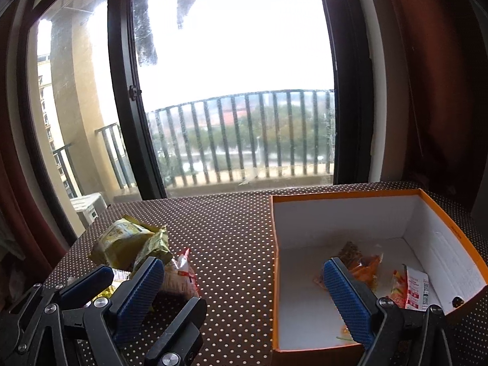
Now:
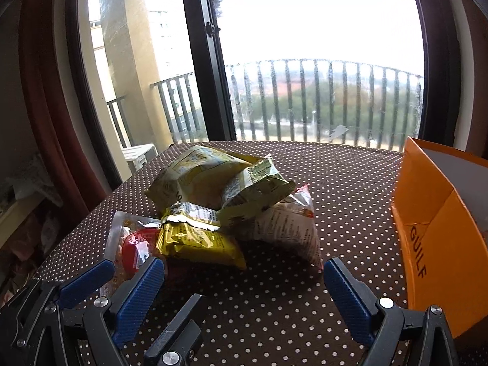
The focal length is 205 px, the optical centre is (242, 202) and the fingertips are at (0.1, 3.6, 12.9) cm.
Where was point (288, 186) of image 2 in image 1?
[168, 255]
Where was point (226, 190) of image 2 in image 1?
[137, 256]
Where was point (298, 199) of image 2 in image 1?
[177, 263]
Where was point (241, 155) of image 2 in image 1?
[148, 225]
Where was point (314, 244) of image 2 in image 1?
[189, 293]
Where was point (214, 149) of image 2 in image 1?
[130, 222]
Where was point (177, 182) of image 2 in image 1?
[105, 253]
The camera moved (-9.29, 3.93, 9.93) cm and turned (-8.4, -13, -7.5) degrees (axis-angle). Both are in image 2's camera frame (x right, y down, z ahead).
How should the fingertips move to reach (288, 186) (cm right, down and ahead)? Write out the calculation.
Same point in image 1: (168, 255)
Lens distortion: too large to triangulate
Depth ≈ 20.2 cm
Right of the camera ≈ 4.7 cm
Down from the camera ≈ -1.6 cm
Offset = (right, down, depth) - fingertips = (4.7, -1.6, 20.2) - (0.1, 3.6, 12.9) = (4.6, -5.2, 7.3) cm
Between the fingers? no
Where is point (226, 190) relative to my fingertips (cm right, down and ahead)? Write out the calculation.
Same point in image 1: (137, 256)
Lens distortion: too large to triangulate
Depth ≈ 25.1 cm
Right of the camera = (x - centre x) * depth / focal length = (226 - 242) * 25.1 / 205 = -2.0 cm
Down from the camera = (y - centre y) * depth / focal length = (190 - 202) * 25.1 / 205 = -1.5 cm
Offset = (right, down, depth) - fingertips = (-2.0, -1.5, 25.1) - (0.1, 3.6, 12.9) = (-2.1, -5.1, 12.2) cm
Between the fingers? no
